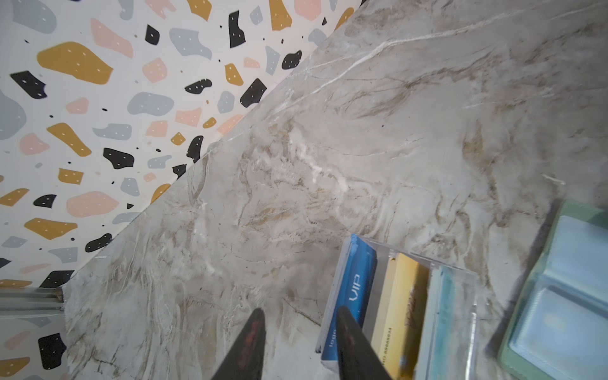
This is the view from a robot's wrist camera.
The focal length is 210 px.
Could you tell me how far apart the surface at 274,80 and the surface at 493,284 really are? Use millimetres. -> 441 millimetres
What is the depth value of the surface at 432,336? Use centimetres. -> 15.7 centimetres
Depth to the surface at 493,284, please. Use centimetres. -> 20.0 centimetres
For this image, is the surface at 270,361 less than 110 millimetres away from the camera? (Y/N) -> N
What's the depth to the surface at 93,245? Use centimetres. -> 40.1 centimetres
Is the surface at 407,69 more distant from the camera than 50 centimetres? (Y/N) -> N
